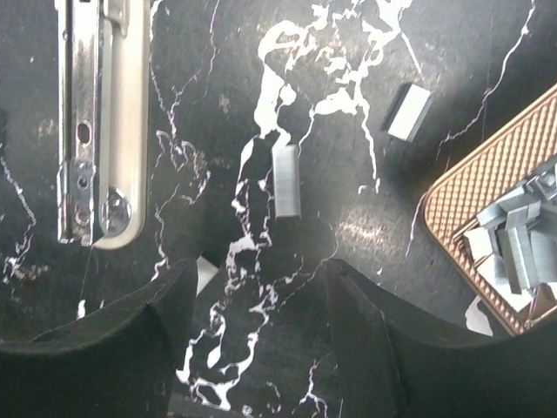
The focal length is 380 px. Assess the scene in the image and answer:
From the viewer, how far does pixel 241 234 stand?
0.197 meters

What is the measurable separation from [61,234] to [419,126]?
0.561 feet

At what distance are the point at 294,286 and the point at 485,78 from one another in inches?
5.36

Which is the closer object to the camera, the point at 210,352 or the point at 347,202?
the point at 347,202

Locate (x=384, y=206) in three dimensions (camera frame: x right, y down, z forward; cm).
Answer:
(5.3, -0.1, 19.2)

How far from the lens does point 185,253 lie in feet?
0.656

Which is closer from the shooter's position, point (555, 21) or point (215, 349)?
point (555, 21)

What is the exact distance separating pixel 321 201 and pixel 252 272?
0.053 m

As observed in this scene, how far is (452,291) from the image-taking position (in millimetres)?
205

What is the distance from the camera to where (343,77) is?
175mm

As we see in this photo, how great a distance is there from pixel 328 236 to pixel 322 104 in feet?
0.217

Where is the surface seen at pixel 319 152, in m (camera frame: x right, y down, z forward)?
(0.020, -0.027, 0.185)

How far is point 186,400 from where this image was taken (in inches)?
8.96

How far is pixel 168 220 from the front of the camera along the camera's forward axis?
195 millimetres

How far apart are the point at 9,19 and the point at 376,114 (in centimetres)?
17.5

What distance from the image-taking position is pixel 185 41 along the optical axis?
171 mm

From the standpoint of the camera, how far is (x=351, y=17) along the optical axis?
16.8 cm

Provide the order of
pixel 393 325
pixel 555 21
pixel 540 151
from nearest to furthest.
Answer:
1. pixel 393 325
2. pixel 540 151
3. pixel 555 21

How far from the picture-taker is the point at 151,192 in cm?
19.1

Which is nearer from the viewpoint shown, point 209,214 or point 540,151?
point 540,151

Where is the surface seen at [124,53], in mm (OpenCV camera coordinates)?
(-67, -68, 162)

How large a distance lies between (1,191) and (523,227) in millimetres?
264

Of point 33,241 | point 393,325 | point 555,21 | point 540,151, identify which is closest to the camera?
point 393,325
